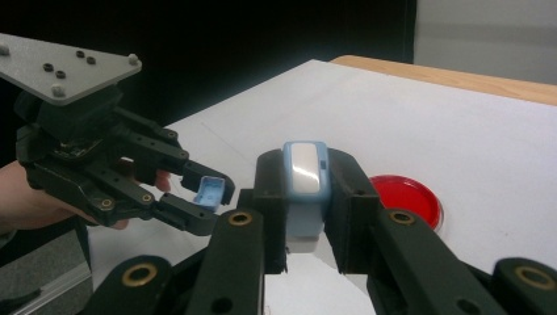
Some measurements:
| measured depth of the dish at pixel (405, 197) | 247 mm. |
| Euclidean distance the dish at pixel (405, 197) to the blue cap at pixel (210, 190) | 165 mm. |
| the blue cap at pixel (210, 190) depth estimate | 193 mm. |
| range to pixel (158, 16) | 677 mm. |
